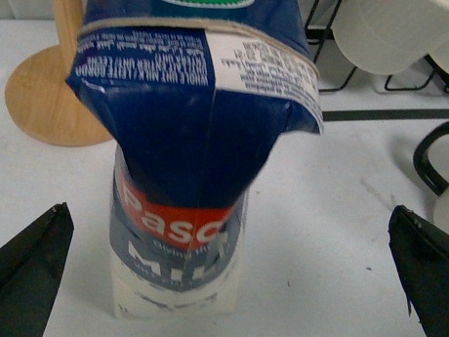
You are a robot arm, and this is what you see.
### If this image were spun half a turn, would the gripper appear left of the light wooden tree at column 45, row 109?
yes

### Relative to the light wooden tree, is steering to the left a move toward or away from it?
toward

